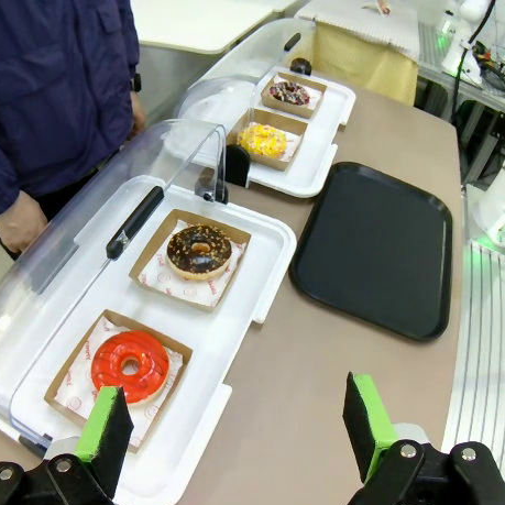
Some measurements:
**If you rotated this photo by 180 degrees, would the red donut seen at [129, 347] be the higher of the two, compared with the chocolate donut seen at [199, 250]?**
Yes

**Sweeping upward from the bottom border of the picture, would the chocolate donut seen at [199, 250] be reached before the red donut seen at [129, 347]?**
No

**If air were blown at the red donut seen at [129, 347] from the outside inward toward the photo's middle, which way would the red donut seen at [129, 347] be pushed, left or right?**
Right

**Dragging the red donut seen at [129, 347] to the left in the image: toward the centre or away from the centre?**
Away from the centre

